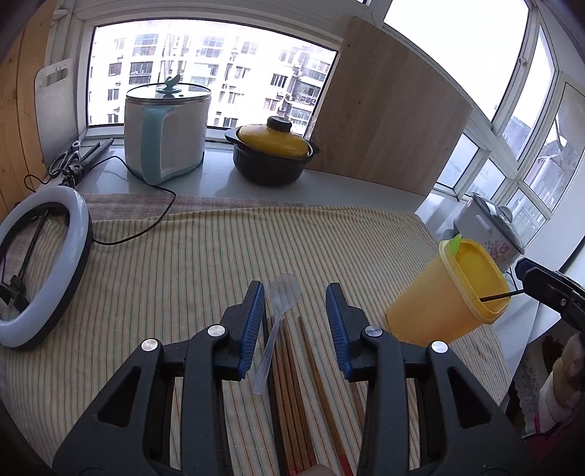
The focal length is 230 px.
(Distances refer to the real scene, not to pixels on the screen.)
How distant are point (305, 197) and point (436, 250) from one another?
0.349 metres

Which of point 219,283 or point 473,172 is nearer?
point 219,283

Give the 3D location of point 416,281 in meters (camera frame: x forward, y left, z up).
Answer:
(0.251, -0.156, -0.063)

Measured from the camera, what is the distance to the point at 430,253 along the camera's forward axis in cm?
45.6

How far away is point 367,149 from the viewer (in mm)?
559

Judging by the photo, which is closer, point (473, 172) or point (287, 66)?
point (287, 66)

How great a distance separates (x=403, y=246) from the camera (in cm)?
43.6

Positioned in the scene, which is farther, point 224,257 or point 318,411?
point 224,257

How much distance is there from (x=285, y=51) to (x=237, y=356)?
0.591 metres

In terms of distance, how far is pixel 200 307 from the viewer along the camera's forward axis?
0.722ft

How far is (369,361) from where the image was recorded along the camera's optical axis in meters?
0.065

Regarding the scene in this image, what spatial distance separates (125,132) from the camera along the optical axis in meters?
0.283

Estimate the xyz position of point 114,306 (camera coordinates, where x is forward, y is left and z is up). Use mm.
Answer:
(175, 191, -80)

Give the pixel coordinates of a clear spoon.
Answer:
[278, 315]

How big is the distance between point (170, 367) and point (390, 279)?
356 mm

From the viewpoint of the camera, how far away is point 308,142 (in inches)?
18.07

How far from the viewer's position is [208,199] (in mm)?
348

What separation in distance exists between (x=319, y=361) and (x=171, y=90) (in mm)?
463

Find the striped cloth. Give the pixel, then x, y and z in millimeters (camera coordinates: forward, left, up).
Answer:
(182, 263), at (250, 134, -39)
